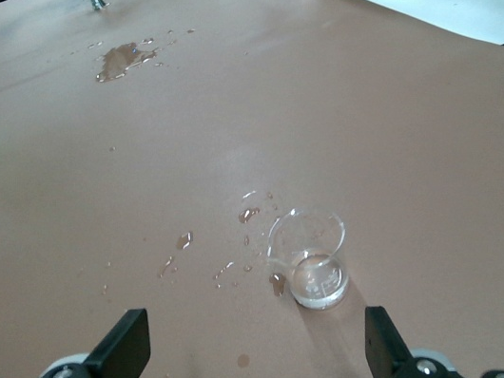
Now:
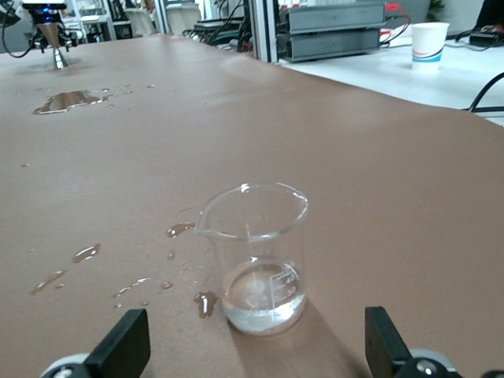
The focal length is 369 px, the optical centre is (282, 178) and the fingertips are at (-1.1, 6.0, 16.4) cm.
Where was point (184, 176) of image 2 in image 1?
[242, 154]
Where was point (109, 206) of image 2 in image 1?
[190, 192]
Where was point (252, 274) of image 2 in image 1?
[307, 262]
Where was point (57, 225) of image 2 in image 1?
[156, 213]
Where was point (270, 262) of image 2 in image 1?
[319, 252]
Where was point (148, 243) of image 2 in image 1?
[228, 229]
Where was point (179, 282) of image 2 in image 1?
[256, 265]
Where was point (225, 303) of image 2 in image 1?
[291, 287]
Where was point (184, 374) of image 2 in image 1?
[271, 338]
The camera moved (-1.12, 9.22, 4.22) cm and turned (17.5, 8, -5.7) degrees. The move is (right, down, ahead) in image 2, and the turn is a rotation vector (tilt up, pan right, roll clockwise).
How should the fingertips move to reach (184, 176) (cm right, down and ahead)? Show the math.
In image 1: (242, 154)
Lens distortion: small
Without the rotation = (242, 154) rotated by (-17.5, -8, 5.7) degrees = (184, 263)
Disparity in y = 263 - 176 = 87 px
Pixels from centre = 263 - 178 = 85 px
Depth = (focal length · move down - pixels from centre · move ahead) / disparity = (369 · 9.22 - 85 · 4.22) / 87 = (3402.18 - 358.7) / 87 = 3043.48 / 87 = 35.0 cm
Right of the camera = (x - centre x) · depth / focal length = (184 - 282) · 35.0 / 369 = -9.3 cm
Down from the camera = (y - centre y) · depth / focal length = (176 - 178) · 35.0 / 369 = -0.2 cm
Offset = (right, down, depth) - fingertips = (-9.3, -0.2, 35.0) - (-1.1, 6.0, 16.4) = (-8.2, -6.2, 18.6) cm
If I closed now, would that point be between the fingertips? no
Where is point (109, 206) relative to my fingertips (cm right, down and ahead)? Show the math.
In image 1: (190, 192)
Lens distortion: small
Without the rotation = (190, 192) rotated by (-17.5, -8, 5.7) degrees = (118, 300)
Disparity in y = 300 - 206 = 94 px
Pixels from centre = 300 - 178 = 122 px
Depth = (focal length · move down - pixels from centre · move ahead) / disparity = (369 · 9.22 - 122 · 4.22) / 94 = (3402.18 - 514.84) / 94 = 2887.34 / 94 = 30.7 cm
Right of the camera = (x - centre x) · depth / focal length = (109 - 282) · 30.7 / 369 = -14.4 cm
Down from the camera = (y - centre y) · depth / focal length = (206 - 178) · 30.7 / 369 = 2.3 cm
Offset = (right, down, depth) - fingertips = (-14.4, 2.3, 30.7) - (-1.1, 6.0, 16.4) = (-13.3, -3.7, 14.3) cm
If I closed now, would that point be between the fingertips? no
